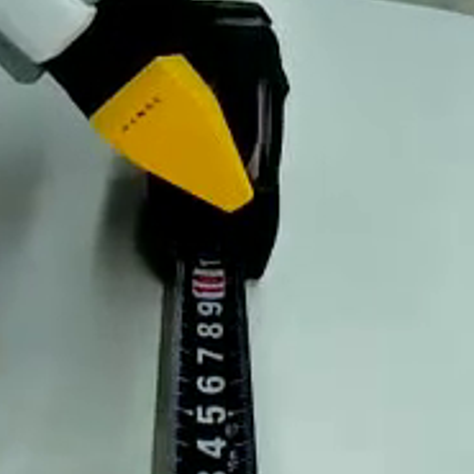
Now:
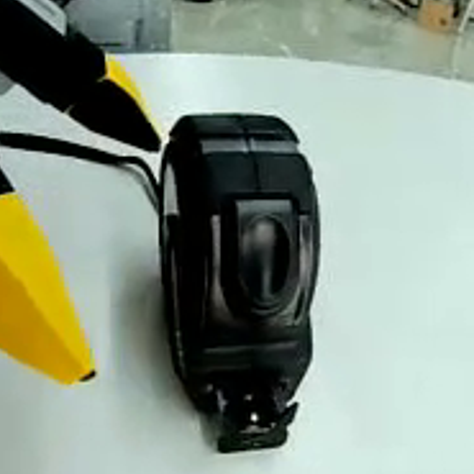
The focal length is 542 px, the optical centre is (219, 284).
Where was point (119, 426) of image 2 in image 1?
[74, 284]
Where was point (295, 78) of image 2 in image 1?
[326, 6]
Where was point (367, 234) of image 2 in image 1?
[367, 137]
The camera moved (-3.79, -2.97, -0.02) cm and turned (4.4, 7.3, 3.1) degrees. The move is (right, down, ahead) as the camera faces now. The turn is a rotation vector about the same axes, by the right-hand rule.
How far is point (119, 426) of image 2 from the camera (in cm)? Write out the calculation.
Same point in image 1: (74, 284)
Lens distortion: too large to triangulate
Estimated depth ~ 17.0 cm
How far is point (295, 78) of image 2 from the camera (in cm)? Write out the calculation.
Same point in image 1: (326, 6)
Lens distortion: too large to triangulate
Estimated depth ~ 41.4 cm
